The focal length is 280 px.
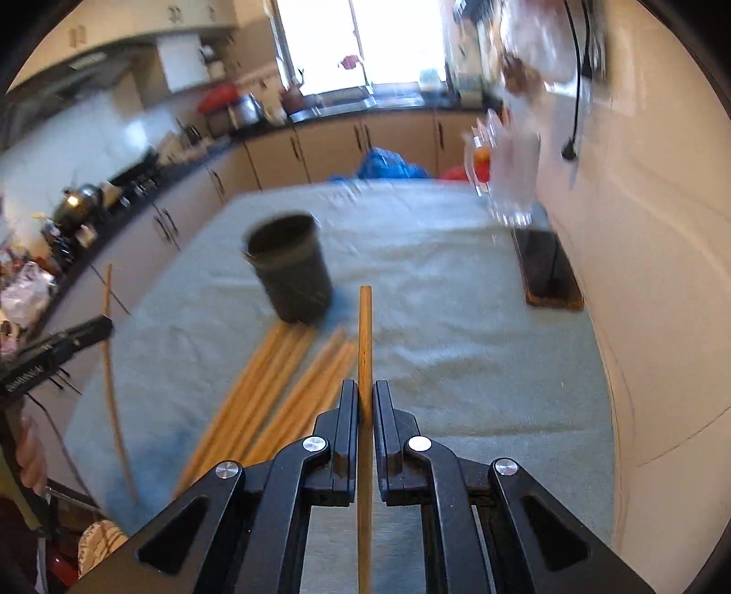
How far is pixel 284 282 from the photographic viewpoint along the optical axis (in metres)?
0.265

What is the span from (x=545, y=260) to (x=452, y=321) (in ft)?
0.563

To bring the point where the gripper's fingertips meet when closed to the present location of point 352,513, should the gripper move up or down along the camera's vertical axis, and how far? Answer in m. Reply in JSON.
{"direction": "down", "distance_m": 0.112}

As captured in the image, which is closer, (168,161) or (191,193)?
(191,193)

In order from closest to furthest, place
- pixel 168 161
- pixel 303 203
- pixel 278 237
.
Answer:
pixel 278 237 → pixel 303 203 → pixel 168 161

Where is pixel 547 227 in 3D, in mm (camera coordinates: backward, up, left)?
(-363, 142, -301)

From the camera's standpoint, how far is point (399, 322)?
29.2 centimetres

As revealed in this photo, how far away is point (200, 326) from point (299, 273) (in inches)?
7.16

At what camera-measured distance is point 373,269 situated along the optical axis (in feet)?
1.164

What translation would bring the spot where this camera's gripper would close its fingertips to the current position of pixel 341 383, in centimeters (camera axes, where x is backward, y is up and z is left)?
(-12.1, -2.5, 1.8)

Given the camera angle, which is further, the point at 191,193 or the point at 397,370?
the point at 191,193

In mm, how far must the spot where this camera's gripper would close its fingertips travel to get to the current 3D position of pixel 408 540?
132

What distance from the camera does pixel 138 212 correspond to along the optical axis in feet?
2.674

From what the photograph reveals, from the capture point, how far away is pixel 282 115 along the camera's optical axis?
136.0cm

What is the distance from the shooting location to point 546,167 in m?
0.591

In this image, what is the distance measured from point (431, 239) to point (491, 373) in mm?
218

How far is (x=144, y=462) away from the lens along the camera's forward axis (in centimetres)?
20.7

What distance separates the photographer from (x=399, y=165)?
0.792 meters

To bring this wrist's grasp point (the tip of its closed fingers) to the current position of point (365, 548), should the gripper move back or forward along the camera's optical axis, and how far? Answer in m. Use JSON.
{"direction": "back", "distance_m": 0.033}

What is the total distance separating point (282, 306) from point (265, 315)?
4.7 centimetres

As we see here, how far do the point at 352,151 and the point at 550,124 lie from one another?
104.6 cm

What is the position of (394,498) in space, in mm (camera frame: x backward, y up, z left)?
(-63, -48, -9)

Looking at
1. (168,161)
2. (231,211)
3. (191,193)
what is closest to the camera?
(231,211)

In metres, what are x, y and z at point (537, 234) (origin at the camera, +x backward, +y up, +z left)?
(-0.348, 0.123, -0.266)

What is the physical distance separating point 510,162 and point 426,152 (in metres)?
1.080

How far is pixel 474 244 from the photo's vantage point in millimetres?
361

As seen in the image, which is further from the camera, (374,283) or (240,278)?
(240,278)
